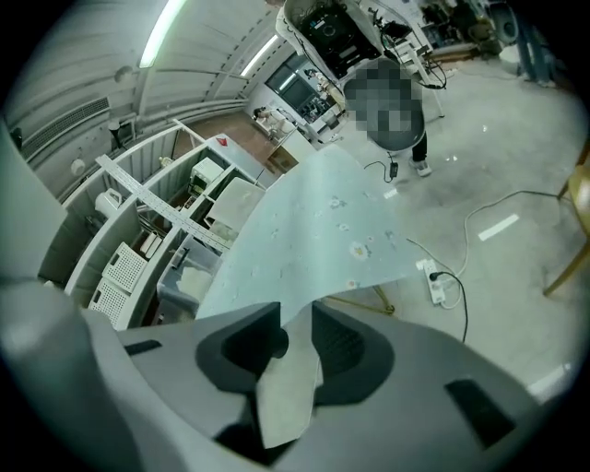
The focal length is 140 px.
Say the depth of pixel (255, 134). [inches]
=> 137.8 in
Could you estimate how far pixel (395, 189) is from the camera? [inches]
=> 33.9 in
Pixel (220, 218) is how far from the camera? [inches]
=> 41.6 in
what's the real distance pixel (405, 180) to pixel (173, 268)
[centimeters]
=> 168.0 cm
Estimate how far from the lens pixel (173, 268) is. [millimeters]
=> 672 mm
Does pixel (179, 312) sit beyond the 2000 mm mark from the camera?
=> No
